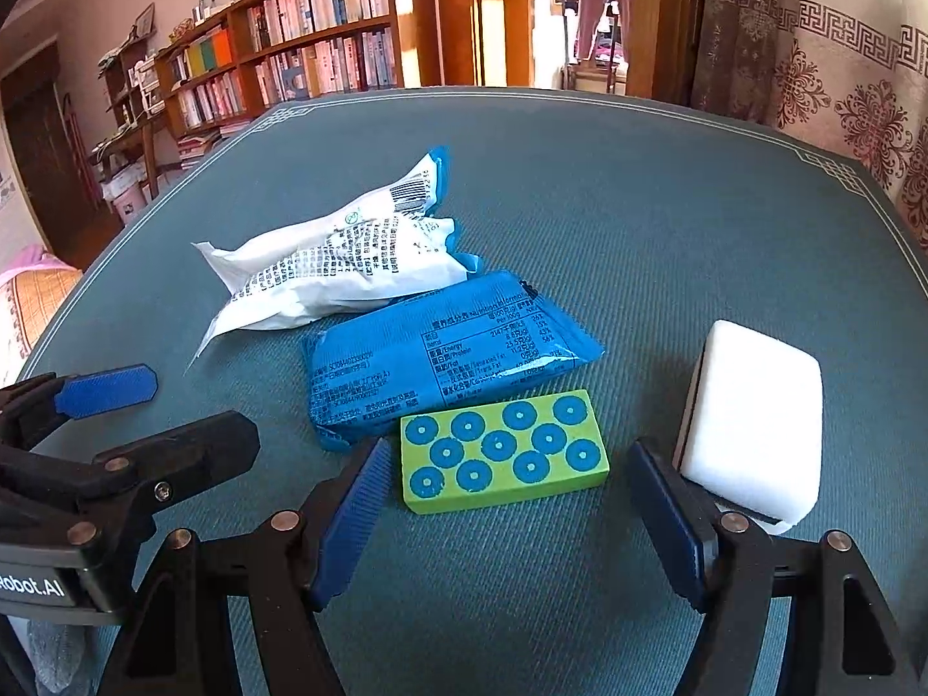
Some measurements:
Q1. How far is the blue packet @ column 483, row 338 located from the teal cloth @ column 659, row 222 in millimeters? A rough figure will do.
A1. 133 mm

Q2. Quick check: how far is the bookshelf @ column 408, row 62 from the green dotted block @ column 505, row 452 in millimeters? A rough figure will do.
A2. 1249 mm

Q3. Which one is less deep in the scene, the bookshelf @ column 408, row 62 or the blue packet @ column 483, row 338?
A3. The blue packet

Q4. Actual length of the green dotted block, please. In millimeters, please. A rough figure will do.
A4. 59 mm

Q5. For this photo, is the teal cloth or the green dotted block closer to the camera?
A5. The green dotted block

